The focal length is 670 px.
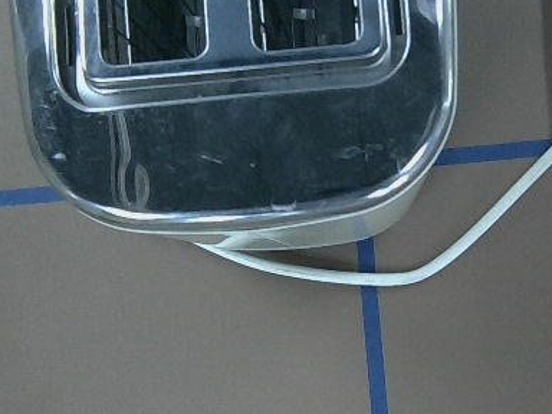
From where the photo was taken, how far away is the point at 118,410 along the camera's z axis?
1.336ft

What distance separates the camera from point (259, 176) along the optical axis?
224 mm

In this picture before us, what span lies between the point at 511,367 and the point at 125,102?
27.0cm

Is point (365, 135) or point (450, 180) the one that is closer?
point (365, 135)

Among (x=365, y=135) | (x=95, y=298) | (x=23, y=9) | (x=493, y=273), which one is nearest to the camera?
(x=365, y=135)

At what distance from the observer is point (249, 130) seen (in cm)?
22.5

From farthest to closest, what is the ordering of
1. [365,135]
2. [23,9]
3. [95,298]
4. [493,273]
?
1. [95,298]
2. [493,273]
3. [23,9]
4. [365,135]

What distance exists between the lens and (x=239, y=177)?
0.225 meters

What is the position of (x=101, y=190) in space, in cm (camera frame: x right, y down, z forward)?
(-5.8, -0.5, 23.3)

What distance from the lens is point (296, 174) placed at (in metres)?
0.223

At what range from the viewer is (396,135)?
219mm

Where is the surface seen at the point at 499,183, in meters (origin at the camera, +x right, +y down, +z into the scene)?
(0.133, -0.014, 0.388)

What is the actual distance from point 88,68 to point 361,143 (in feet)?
0.316

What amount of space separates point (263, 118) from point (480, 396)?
0.793 feet

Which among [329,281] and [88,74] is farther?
[329,281]

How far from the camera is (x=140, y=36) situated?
0.272 m

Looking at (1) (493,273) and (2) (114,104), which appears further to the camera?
(1) (493,273)

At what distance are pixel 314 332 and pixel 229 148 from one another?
7.79 inches

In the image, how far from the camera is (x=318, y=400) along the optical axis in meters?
0.391

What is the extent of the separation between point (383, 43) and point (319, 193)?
5.4 centimetres

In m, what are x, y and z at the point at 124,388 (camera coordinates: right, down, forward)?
(-0.091, 0.110, 0.408)

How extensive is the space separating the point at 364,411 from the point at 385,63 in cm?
23.6

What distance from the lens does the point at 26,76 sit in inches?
9.48
